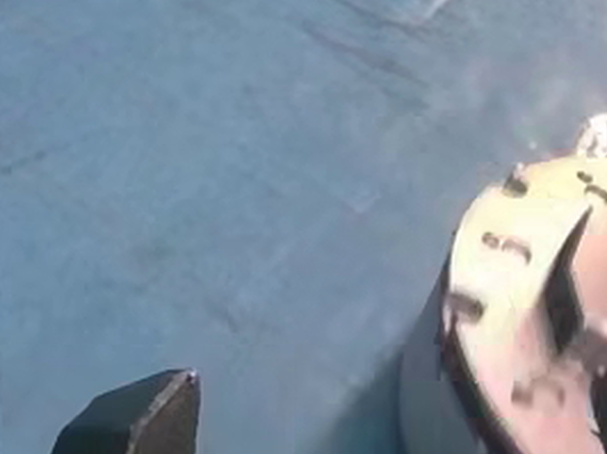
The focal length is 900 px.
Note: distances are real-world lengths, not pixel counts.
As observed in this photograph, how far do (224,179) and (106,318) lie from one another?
0.048m

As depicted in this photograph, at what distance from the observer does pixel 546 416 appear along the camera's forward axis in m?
0.130

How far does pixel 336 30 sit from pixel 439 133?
0.045m

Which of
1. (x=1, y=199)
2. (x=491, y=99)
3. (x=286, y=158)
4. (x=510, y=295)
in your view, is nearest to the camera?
(x=510, y=295)

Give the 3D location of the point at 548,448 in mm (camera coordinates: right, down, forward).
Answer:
(36, 32, 127)

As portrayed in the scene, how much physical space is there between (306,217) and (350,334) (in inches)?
1.27

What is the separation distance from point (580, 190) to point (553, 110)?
0.304 ft

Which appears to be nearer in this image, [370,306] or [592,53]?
[370,306]

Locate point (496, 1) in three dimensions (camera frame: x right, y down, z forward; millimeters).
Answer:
(59, -69, 282)

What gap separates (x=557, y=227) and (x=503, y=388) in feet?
0.121

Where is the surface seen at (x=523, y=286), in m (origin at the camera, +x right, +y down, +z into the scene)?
(0.036, 0.010, 0.146)

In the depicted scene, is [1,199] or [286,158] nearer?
[1,199]

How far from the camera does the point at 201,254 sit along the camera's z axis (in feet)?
0.622

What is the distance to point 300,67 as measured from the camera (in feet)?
0.786

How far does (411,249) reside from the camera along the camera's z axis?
203 millimetres

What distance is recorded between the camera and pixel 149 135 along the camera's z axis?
0.691 ft

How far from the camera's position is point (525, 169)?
0.542 ft

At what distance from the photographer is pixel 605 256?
146mm

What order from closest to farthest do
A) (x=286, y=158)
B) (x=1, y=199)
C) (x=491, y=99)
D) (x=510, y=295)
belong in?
(x=510, y=295) → (x=1, y=199) → (x=286, y=158) → (x=491, y=99)

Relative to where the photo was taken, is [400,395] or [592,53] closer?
[400,395]

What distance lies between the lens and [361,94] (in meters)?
0.237

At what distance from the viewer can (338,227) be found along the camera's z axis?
20.3 centimetres

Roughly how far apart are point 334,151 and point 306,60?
0.113 ft
